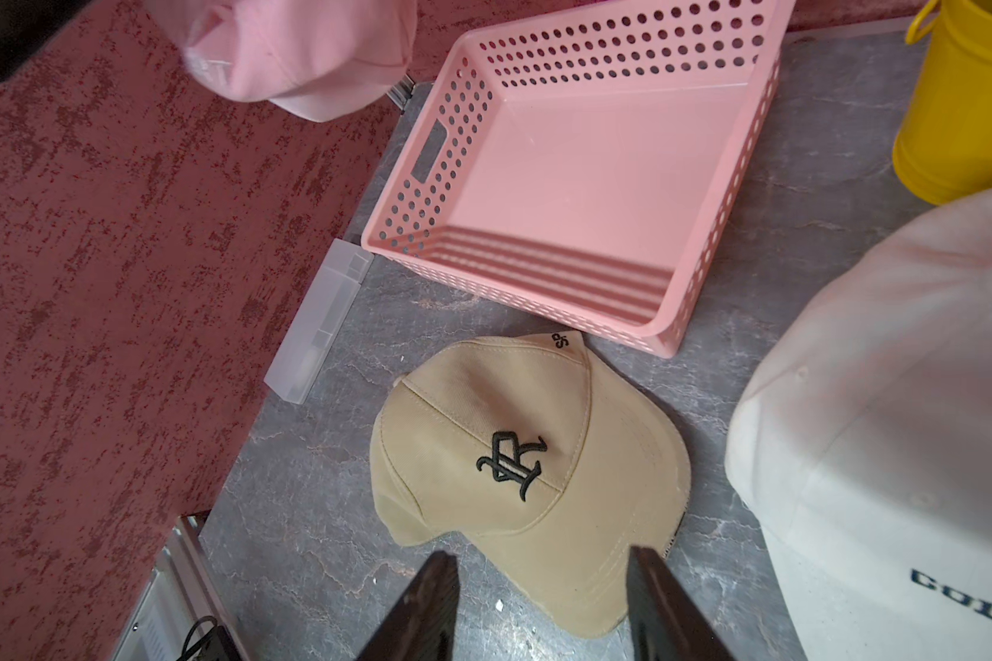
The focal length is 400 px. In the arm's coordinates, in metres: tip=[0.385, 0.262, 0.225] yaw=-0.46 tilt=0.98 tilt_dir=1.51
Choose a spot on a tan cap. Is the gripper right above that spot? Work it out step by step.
Tan cap: at (530, 430)
Where the gripper would land: (697, 547)
Error right in the image ≈ -0.094 m
Error up in the image ≈ 0.070 m
Image right, in the arm's axes = (cos(yaw), sin(yaw)) = (cos(-0.46), sin(-0.46)) = (0.896, -0.444)
Image up, in the arm's axes = (-sin(yaw), cos(yaw)) = (0.444, 0.896)
Move = error right × image right + error up × image up = -0.094 × (0.896, -0.444) + 0.070 × (0.444, 0.896) = (-0.053, 0.104) m
Goal = tip + move = (0.385, 0.262) + (-0.053, 0.104) = (0.332, 0.366) m
Distance to move = √((-0.053)² + 0.104²) = 0.117 m
Lined up (within 0.02 m)? 0.117 ≥ 0.02, so no
